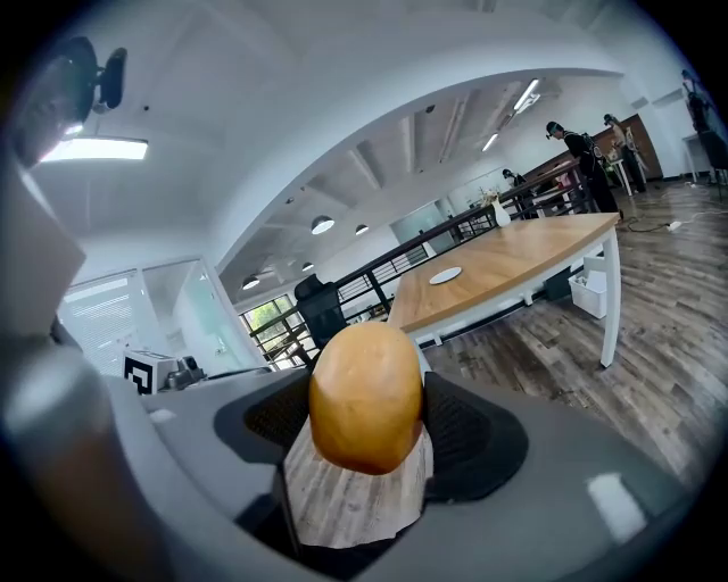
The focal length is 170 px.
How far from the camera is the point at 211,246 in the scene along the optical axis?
2216 mm

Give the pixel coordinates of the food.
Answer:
(367, 391)

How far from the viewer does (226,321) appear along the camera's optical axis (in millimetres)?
2164

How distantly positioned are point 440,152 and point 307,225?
5.624 m

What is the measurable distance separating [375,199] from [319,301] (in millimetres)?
6323

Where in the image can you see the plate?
[445,275]

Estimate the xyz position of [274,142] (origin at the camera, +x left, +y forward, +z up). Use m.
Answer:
(1.071, 1.551, 1.728)

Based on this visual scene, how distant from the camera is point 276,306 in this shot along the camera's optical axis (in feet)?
20.886

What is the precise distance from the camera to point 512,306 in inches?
49.97

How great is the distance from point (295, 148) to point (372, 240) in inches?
225.69

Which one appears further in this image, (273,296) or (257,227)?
(273,296)

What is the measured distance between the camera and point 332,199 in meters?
5.498

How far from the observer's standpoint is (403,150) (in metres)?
4.547

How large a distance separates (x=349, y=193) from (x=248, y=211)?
4865 millimetres

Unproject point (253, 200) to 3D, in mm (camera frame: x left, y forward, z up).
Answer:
(1402, 1810, 1090)

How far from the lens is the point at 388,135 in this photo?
3.644m

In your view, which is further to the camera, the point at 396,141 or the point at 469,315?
the point at 396,141

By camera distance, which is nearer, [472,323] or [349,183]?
[472,323]

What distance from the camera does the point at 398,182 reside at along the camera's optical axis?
6201mm
